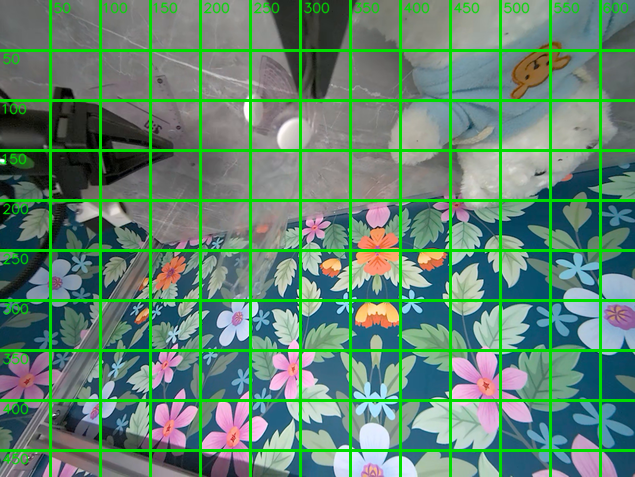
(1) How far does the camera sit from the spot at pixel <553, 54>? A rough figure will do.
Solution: 8 inches
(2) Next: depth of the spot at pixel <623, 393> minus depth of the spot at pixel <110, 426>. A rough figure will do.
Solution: -7 inches
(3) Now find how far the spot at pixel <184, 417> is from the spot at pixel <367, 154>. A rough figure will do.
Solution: 18 inches
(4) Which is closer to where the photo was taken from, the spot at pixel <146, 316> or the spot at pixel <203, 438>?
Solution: the spot at pixel <203, 438>
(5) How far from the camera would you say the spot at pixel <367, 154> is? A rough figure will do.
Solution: 15 inches
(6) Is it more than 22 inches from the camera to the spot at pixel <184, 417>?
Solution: nope
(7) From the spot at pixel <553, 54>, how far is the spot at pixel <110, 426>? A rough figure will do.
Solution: 28 inches
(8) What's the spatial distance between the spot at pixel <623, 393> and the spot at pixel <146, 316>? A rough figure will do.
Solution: 29 inches
